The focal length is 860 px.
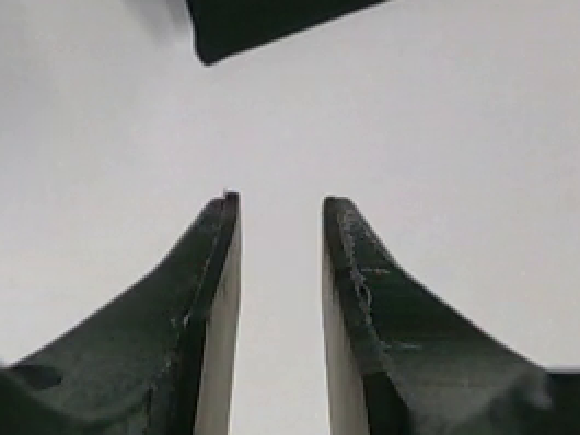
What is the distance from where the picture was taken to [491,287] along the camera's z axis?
0.30 meters

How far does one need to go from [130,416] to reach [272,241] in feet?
0.61

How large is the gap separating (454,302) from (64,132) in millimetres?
149

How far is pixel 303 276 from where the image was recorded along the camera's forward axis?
257mm

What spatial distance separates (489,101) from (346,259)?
0.16 meters

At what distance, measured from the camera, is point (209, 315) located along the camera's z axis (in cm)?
10.1

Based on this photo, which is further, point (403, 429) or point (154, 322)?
point (154, 322)

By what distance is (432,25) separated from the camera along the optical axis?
0.24 meters

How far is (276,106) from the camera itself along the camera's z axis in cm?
22.8

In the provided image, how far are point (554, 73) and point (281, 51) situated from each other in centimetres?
10.1

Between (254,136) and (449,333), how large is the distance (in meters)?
0.15

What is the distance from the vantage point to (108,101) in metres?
0.21

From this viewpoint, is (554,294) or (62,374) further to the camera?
(554,294)

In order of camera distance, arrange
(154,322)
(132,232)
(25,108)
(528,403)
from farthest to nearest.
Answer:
(132,232)
(25,108)
(154,322)
(528,403)

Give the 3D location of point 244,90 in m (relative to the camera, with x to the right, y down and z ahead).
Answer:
(-0.012, -0.034, 0.221)

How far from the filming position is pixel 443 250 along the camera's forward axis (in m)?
0.28

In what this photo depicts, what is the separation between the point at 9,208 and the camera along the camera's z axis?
206 mm

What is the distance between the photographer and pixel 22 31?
18.9cm

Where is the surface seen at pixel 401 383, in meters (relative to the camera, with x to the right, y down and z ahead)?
(0.009, 0.014, 0.073)

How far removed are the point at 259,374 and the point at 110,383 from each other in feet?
0.64

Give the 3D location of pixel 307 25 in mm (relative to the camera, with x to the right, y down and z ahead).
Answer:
(4, -49, 209)

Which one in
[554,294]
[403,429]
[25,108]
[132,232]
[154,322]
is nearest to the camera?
[403,429]

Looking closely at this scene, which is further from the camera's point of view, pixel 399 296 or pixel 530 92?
pixel 530 92
